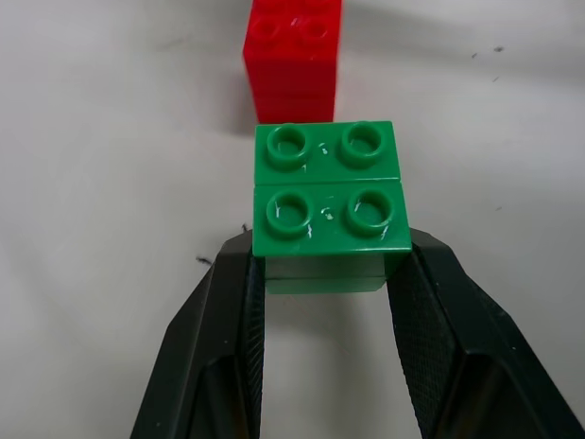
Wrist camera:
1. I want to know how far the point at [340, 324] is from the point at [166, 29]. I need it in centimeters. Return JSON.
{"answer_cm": 15}
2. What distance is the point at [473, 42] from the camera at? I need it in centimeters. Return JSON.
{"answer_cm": 16}
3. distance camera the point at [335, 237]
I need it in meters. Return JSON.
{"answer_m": 0.08}
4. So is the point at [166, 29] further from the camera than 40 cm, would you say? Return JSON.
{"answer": false}
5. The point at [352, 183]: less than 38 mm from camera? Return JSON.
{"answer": false}
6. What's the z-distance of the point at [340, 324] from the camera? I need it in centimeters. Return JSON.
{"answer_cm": 12}
